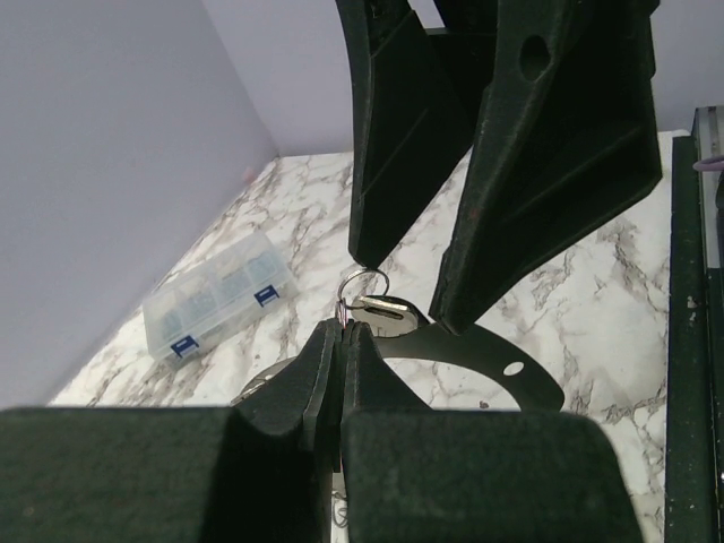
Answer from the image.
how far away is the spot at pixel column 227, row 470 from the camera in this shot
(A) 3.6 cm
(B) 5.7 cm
(A) 3.6 cm
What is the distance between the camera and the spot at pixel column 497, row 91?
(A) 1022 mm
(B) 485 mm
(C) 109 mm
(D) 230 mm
(C) 109 mm
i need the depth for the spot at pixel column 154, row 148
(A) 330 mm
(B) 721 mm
(B) 721 mm
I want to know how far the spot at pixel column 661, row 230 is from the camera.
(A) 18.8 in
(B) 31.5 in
(A) 18.8 in
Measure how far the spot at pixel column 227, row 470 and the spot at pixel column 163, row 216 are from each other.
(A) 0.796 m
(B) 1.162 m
(A) 0.796 m
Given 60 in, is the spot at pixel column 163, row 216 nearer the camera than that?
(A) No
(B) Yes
(B) Yes
